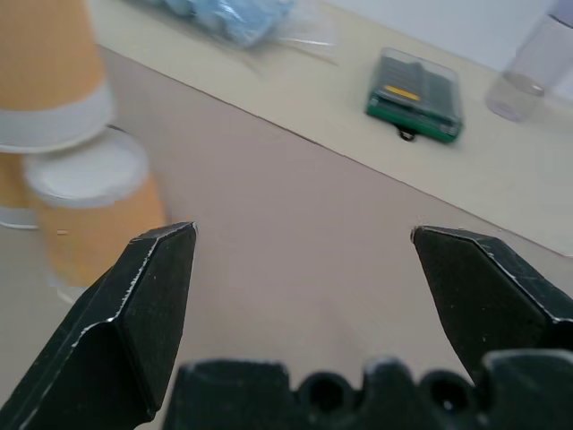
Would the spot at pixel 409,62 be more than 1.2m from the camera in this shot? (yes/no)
No

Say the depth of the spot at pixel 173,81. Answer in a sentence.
The spot at pixel 173,81 lies at roughly 0.378m from the camera.

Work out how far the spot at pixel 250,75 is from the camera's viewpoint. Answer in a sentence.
The distance from the camera to the spot at pixel 250,75 comes out to 0.423m.

